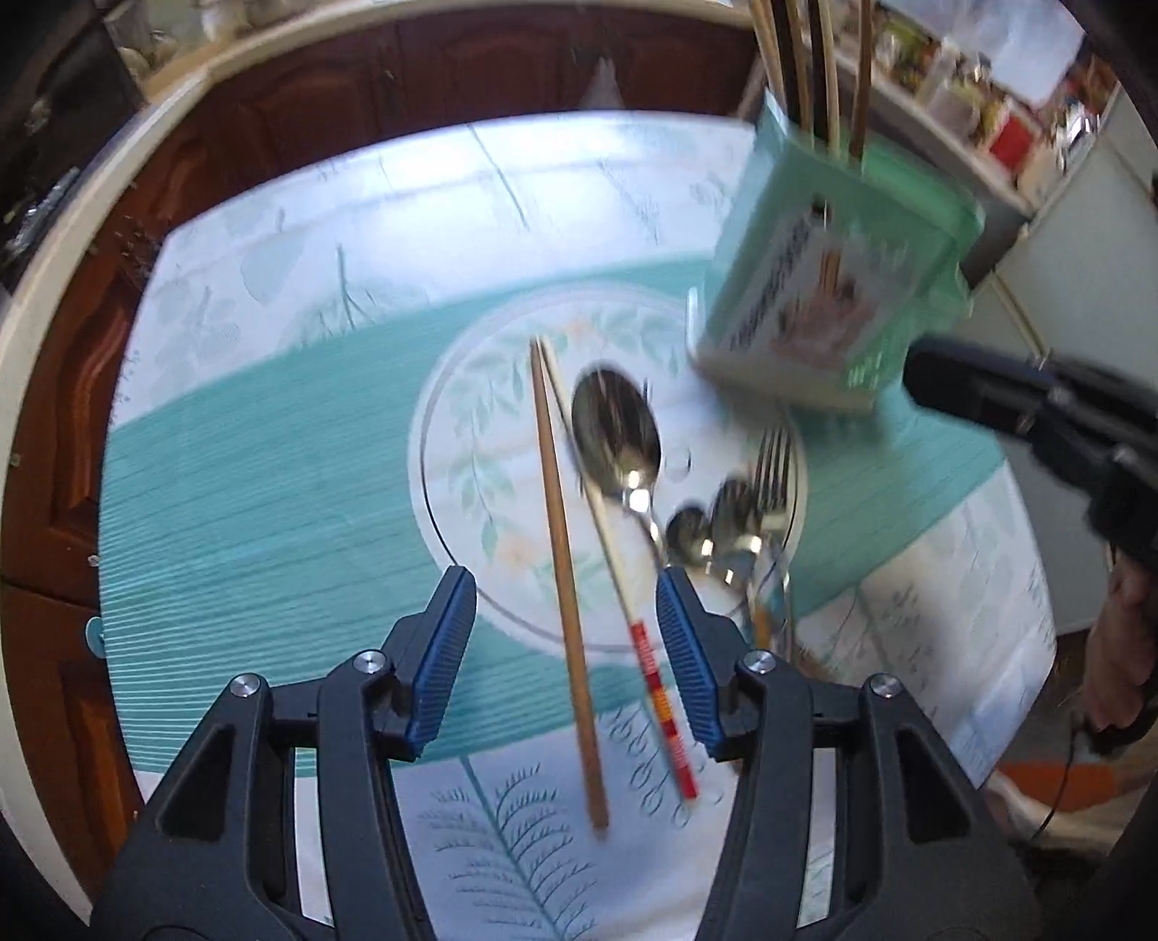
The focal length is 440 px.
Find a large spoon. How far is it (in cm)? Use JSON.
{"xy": [616, 436], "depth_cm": 17.5}
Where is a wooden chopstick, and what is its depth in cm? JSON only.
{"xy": [556, 517], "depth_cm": 16.4}
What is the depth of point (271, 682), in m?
0.126
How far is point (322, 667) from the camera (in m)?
0.133
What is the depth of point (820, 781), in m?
0.126
